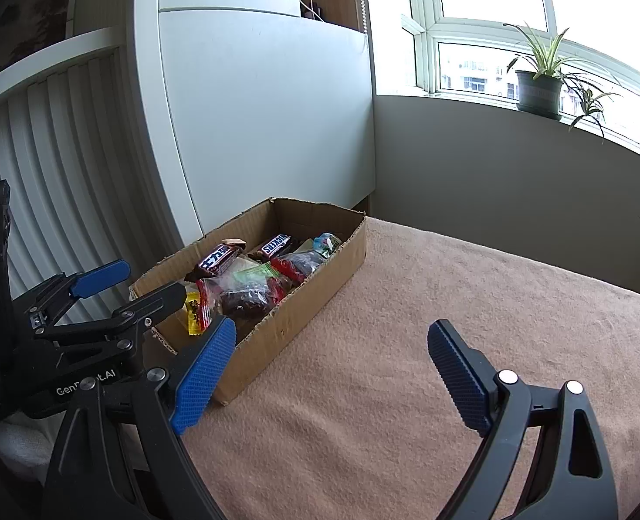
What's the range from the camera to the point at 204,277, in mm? Depth: 260 mm.
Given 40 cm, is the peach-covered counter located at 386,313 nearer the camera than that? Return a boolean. True
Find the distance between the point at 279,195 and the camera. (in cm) Its depth is about 50.7 cm.
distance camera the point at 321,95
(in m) The point at 321,95 sits about 0.513 m away.
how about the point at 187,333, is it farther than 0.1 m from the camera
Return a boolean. True
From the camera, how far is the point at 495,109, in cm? Close to 50.8 cm.
